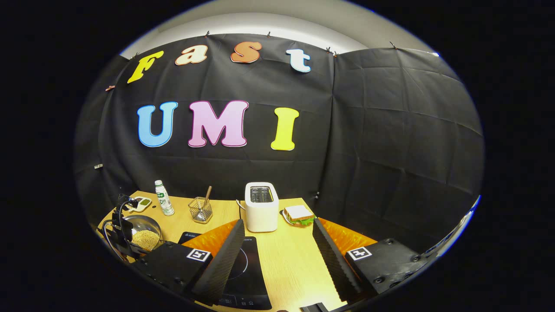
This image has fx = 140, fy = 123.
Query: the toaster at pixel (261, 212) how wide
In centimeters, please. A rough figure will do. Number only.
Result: 12
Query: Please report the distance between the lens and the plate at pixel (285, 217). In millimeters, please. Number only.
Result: 586
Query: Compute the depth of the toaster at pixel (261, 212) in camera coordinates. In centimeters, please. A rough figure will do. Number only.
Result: 46
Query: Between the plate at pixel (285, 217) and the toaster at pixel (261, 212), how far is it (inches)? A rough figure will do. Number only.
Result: 7
